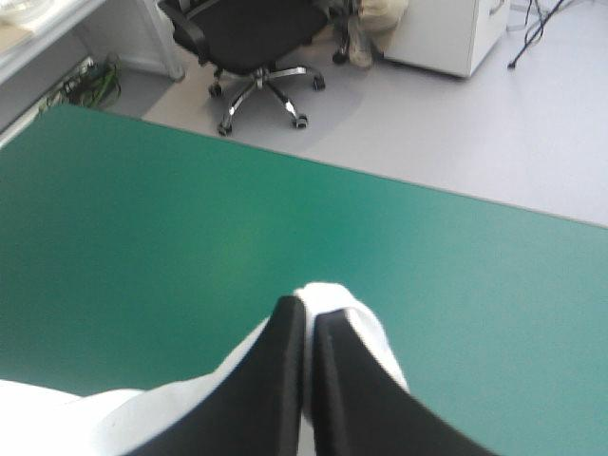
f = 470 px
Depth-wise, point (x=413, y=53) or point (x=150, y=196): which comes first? point (x=150, y=196)
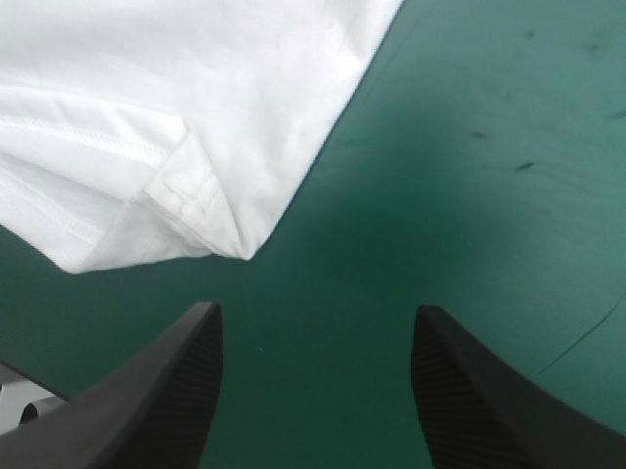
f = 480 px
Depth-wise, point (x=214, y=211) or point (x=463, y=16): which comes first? point (x=463, y=16)
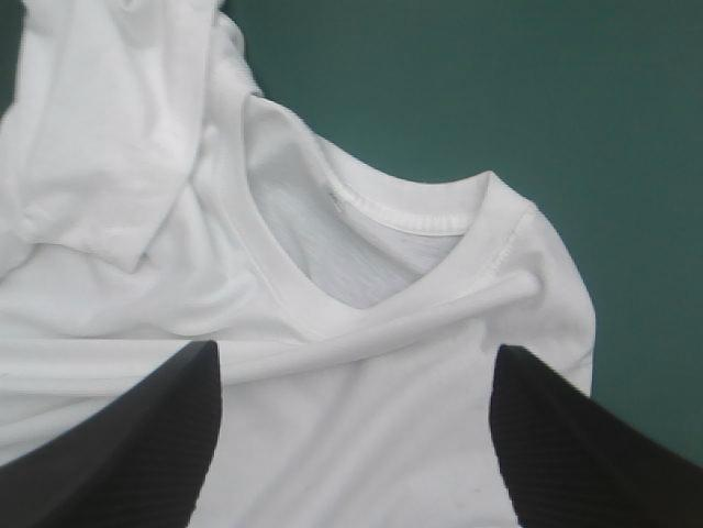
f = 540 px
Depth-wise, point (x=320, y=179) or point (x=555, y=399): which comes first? point (x=555, y=399)
